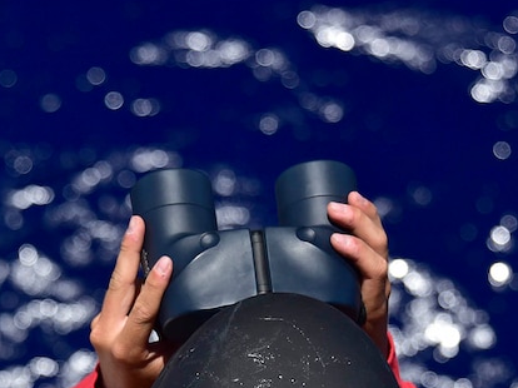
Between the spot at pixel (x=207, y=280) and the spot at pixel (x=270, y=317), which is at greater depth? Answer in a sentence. Between the spot at pixel (x=207, y=280) and the spot at pixel (x=270, y=317), the object deeper in the scene is the spot at pixel (x=207, y=280).
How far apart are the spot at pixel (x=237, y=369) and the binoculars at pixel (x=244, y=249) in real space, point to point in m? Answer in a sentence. The vector from the spot at pixel (x=237, y=369) to the binoculars at pixel (x=244, y=249) has a length of 0.30 m.
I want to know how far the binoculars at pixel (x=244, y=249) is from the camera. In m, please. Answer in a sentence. The binoculars at pixel (x=244, y=249) have a depth from the camera of 1.65 m.
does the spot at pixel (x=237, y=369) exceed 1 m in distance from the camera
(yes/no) yes
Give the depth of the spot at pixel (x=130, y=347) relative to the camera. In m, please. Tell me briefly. The depth of the spot at pixel (x=130, y=347) is 1.61 m.
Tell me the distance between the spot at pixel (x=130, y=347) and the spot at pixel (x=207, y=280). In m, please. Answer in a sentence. The 3D distance between the spot at pixel (x=130, y=347) and the spot at pixel (x=207, y=280) comes to 0.10 m.
